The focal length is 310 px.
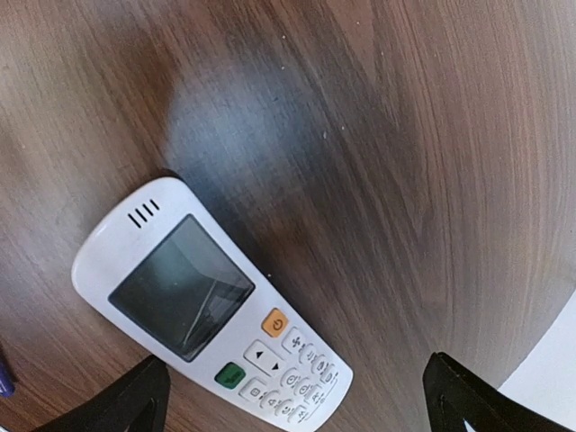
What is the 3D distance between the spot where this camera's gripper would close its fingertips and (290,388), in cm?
3.6

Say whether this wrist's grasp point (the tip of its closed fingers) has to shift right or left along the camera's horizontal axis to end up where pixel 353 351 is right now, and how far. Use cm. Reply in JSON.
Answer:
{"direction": "right", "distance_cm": 3.3}

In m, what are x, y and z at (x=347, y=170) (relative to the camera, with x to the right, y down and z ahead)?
(0.022, -0.018, 0.122)

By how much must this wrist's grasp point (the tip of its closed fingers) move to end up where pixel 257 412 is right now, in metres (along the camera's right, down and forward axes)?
(-0.017, 0.033, 0.023)

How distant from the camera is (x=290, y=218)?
0.389ft

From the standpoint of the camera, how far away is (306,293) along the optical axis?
0.133 meters

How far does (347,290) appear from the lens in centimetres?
14.2

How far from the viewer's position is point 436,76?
12.4cm

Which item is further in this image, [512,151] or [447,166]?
[512,151]

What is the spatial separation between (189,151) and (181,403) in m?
0.124

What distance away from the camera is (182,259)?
0.089 metres

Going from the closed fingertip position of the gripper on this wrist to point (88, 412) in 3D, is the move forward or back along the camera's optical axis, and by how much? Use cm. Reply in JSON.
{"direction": "back", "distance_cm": 3.9}

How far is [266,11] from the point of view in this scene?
0.090 m

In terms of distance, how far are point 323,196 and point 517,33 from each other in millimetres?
179

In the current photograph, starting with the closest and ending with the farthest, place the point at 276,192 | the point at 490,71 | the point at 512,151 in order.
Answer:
the point at 276,192
the point at 490,71
the point at 512,151

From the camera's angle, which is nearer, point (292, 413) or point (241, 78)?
point (241, 78)

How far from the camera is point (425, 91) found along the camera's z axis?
124mm

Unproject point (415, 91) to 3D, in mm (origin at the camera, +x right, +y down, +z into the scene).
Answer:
(55, -55, 122)

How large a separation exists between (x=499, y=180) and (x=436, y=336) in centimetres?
11.7

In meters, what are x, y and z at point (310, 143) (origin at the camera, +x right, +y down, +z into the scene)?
(0.007, -0.026, 0.112)

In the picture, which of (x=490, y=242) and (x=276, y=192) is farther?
(x=490, y=242)

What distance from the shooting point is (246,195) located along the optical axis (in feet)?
0.358

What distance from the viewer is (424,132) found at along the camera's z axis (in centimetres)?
13.1

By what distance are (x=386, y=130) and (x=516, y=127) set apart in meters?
0.118

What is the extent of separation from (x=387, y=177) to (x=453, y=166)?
0.152 ft

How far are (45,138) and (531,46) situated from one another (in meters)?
0.279

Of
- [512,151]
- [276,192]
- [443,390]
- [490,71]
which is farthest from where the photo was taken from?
[512,151]
